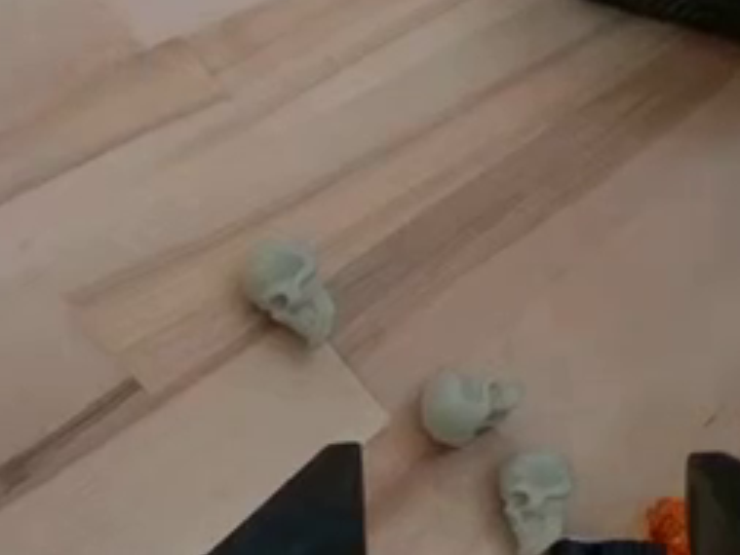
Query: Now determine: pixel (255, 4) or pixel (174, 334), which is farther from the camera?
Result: pixel (255, 4)
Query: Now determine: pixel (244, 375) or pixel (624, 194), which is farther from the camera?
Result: pixel (624, 194)
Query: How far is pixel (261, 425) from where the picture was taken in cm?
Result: 26.7 centimeters
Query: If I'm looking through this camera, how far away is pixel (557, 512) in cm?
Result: 26.8 centimeters
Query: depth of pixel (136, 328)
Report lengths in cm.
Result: 26.8 centimeters
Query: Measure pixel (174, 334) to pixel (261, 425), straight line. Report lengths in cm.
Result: 3.5 centimeters
